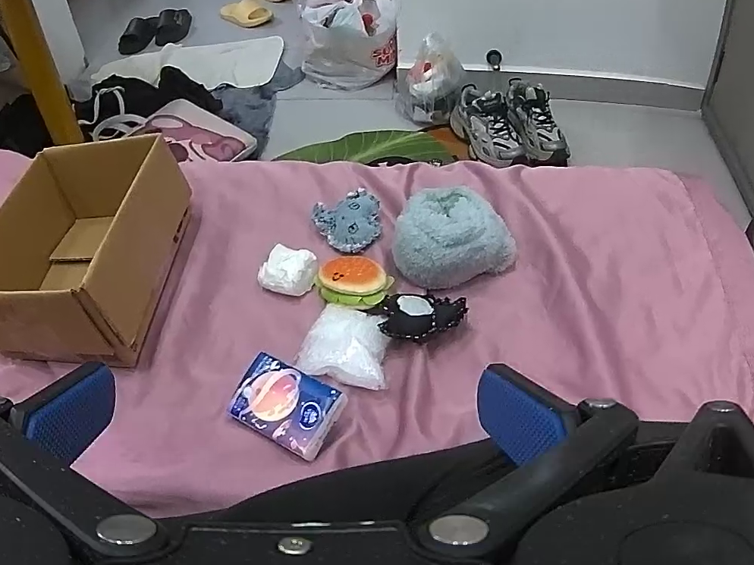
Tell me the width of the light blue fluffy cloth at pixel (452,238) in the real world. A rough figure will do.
The real-world width of the light blue fluffy cloth at pixel (452,238) is close to 9 centimeters.
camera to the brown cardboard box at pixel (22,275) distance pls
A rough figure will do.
Seen from the camera, the brown cardboard box at pixel (22,275) lies at a depth of 51 centimeters.
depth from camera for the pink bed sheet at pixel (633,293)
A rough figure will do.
Looking through the camera, the pink bed sheet at pixel (633,293) is about 41 centimeters away.
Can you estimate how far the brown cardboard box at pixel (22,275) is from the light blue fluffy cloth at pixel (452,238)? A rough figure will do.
Between the light blue fluffy cloth at pixel (452,238) and the brown cardboard box at pixel (22,275), the distance is 40 centimeters.
